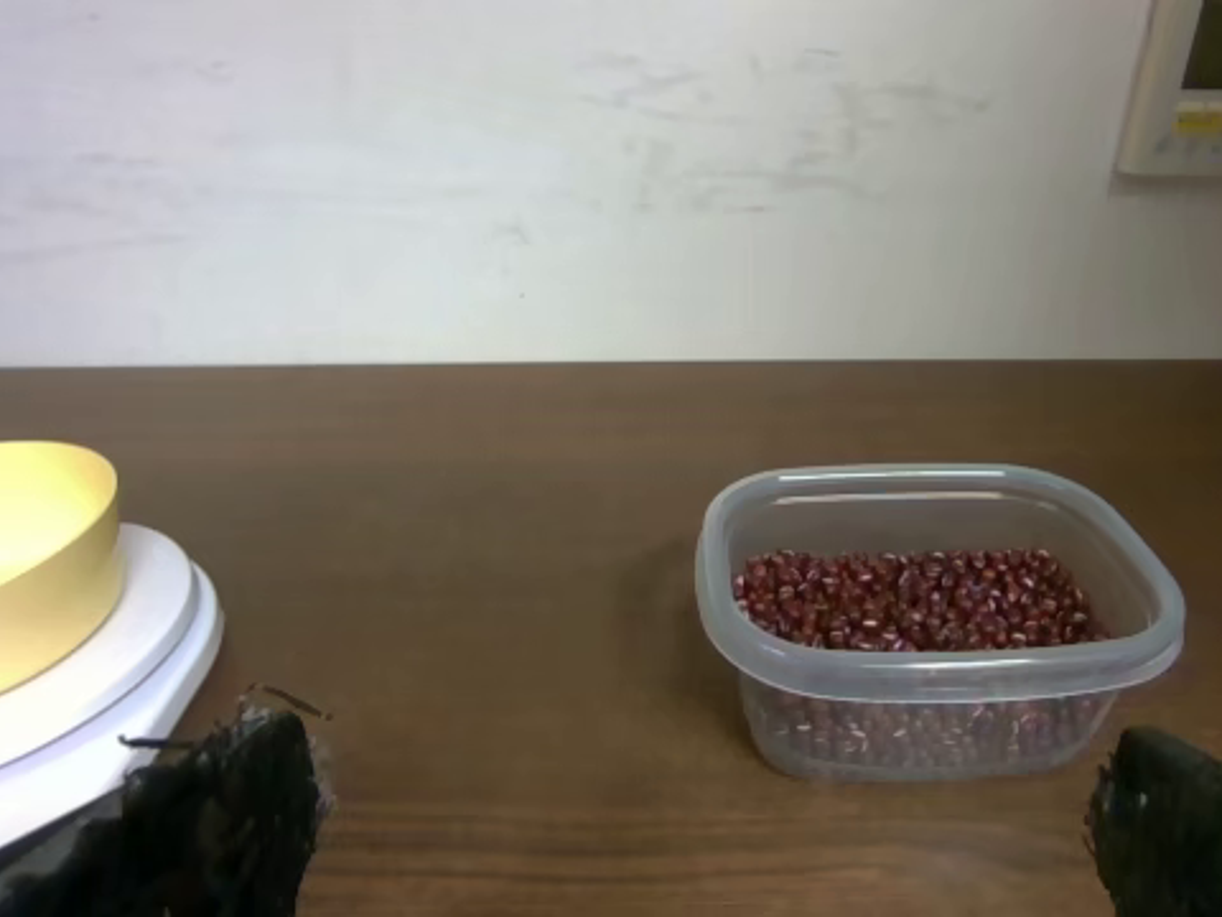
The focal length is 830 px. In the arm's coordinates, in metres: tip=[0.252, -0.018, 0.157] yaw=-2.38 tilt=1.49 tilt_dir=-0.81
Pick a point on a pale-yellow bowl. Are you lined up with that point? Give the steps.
Pale-yellow bowl: pixel (14, 500)
Going straight down, the gripper lands: below the image
Offset right in the image ≈ -0.282 m
Offset up in the image ≈ 0.210 m
Image right, in the arm's axes = (cos(yaw), sin(yaw)) = (cos(-2.38), sin(-2.38)) = (-0.724, -0.690)
Image up, in the arm's axes = (-sin(yaw), cos(yaw)) = (0.690, -0.724)
Move = offset right × image right + offset up × image up = -0.282 × (-0.724, -0.690) + 0.210 × (0.690, -0.724) = (0.349, 0.043) m
Target = tip + move = (0.252, -0.018) + (0.349, 0.043) = (0.601, 0.025) m
Distance to move = √(0.349² + 0.043²) = 0.352 m
Lined up (within 0.02 m)? 0.352 ≥ 0.02, so no
